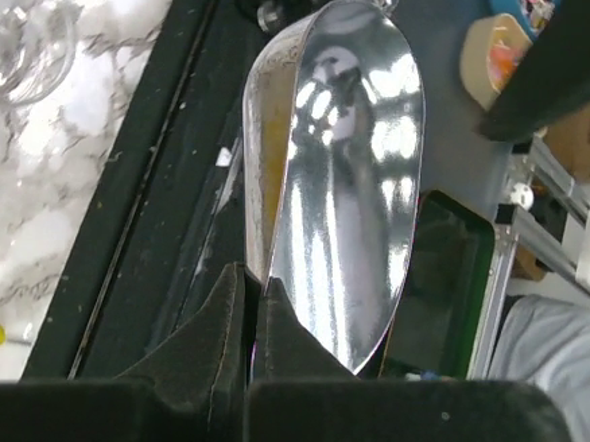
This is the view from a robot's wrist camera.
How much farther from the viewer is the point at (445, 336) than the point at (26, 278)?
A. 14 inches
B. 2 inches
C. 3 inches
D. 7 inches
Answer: A
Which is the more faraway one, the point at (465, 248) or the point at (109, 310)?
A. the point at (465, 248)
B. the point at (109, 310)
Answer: A
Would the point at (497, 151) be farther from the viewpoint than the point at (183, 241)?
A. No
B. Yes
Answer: B
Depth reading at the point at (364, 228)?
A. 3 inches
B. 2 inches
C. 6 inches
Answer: C
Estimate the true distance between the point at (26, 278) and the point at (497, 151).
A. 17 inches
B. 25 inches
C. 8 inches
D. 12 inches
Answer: B
